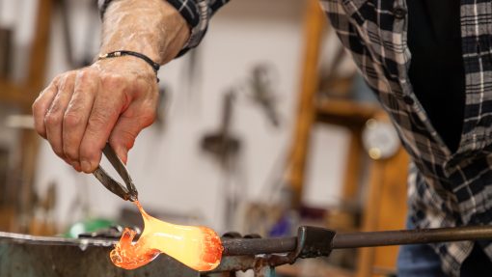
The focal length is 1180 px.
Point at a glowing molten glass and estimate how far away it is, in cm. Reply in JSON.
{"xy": [168, 243], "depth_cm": 128.4}
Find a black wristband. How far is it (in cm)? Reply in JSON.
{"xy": [132, 54], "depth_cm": 139.5}
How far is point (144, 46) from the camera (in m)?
1.421
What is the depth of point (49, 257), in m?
1.418
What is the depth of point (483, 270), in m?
1.682
